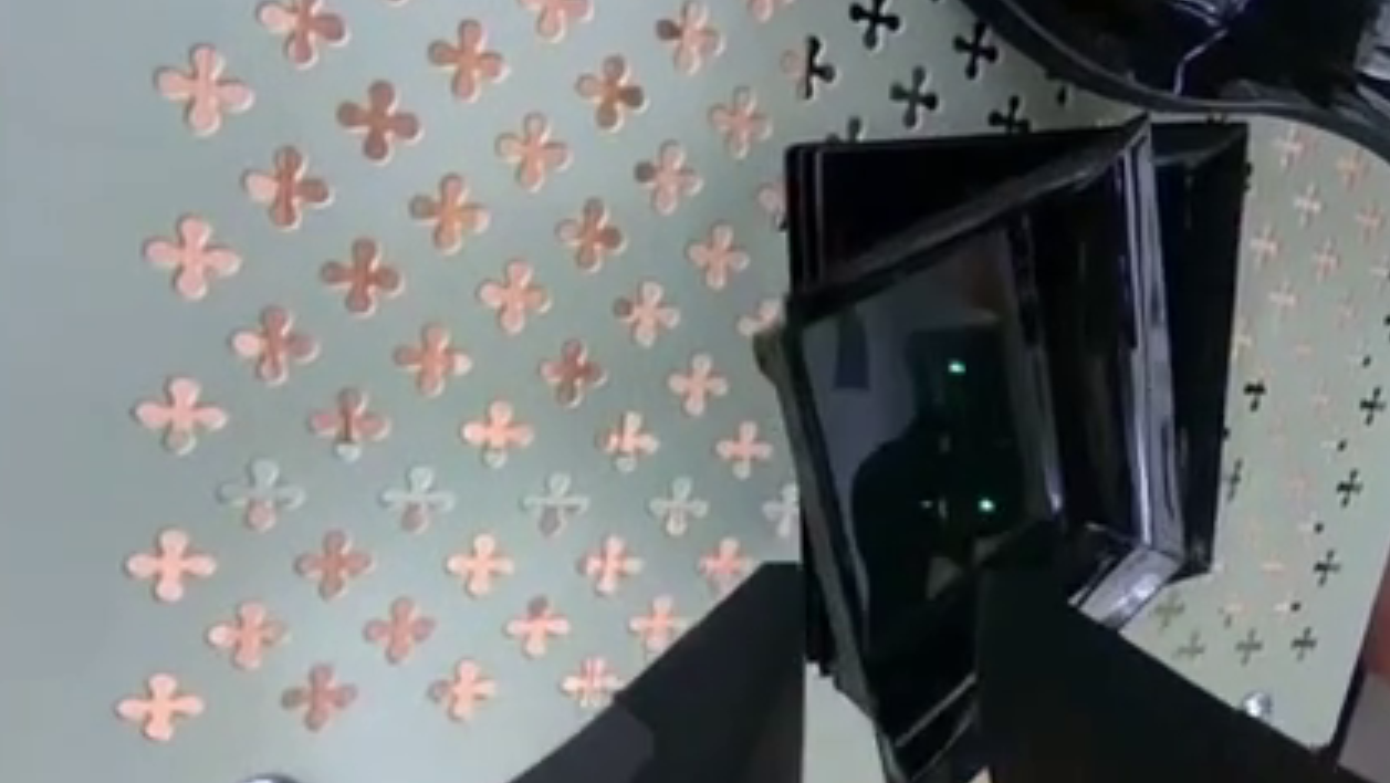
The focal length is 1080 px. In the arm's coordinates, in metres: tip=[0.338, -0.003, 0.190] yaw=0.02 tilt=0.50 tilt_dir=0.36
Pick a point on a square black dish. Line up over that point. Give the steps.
Square black dish: pixel (957, 446)
Spot straight below the gripper: (761, 534)
Gap right in the picture ≈ 0.019 m
Gap up in the picture ≈ 0.013 m
Picture right, in the arm's axes = (cos(yaw), sin(yaw)) = (cos(0.02), sin(0.02)) = (1.000, 0.020)
Picture up, in the arm's axes = (-sin(yaw), cos(yaw)) = (-0.020, 1.000)
Move = gap right * picture right + gap up * picture up = 0.019 * (1.000, 0.020) + 0.013 * (-0.020, 1.000) = (0.019, 0.013) m
New position = tip + move = (0.338, -0.003) + (0.019, 0.013) = (0.357, 0.010) m
Length of the move = sqrt(0.019^2 + 0.013^2) = 0.023 m
Already lined up (within 0.02 m)? 0.023 >= 0.02, so no
